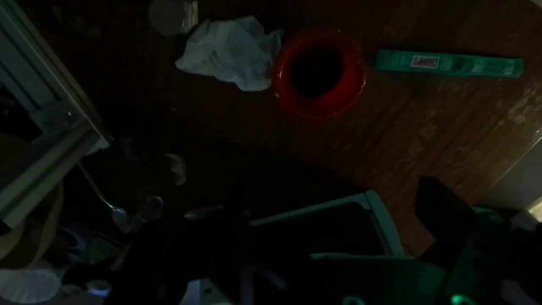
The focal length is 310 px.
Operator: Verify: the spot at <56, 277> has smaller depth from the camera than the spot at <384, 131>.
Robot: no
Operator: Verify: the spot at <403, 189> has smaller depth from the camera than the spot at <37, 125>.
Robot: no
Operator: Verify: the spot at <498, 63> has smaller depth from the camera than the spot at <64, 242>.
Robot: yes
